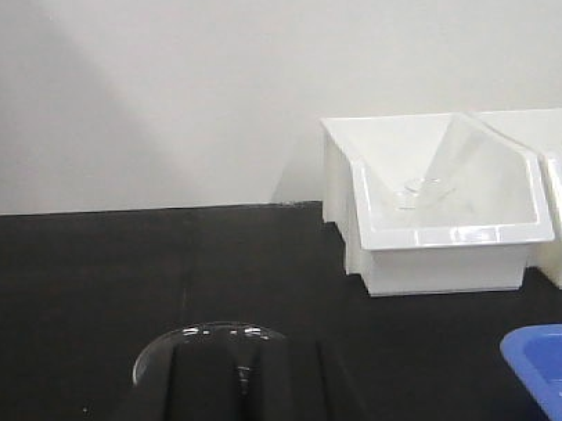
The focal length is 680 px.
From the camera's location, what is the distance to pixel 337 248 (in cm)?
69.7

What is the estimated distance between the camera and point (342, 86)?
79.8 centimetres

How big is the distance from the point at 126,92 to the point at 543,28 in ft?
1.572

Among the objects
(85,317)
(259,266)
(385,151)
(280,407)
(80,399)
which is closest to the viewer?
(280,407)

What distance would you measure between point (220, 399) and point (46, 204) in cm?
76.6

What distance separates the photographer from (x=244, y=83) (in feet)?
2.580

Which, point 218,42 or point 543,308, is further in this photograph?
point 218,42

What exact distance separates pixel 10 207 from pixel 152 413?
781mm

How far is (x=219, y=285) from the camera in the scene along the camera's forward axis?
62.1 centimetres

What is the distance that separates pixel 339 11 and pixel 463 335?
404 mm

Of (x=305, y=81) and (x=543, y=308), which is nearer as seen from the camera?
(x=543, y=308)

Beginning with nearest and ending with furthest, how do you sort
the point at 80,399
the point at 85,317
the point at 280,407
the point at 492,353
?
the point at 280,407 → the point at 80,399 → the point at 492,353 → the point at 85,317

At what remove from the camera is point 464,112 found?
766mm

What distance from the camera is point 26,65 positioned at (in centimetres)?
75.8

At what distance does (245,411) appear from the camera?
0.096m

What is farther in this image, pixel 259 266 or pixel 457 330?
pixel 259 266

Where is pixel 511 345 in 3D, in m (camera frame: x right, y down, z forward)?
(0.150, 0.089, 0.457)

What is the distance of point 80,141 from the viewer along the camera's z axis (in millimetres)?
791

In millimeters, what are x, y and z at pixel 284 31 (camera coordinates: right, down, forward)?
(4, -201, 771)

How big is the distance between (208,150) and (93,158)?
13.6cm

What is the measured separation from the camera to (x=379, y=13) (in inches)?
30.50

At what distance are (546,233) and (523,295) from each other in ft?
0.202

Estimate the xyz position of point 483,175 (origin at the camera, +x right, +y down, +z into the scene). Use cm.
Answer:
(19.0, -3.3, 65.6)
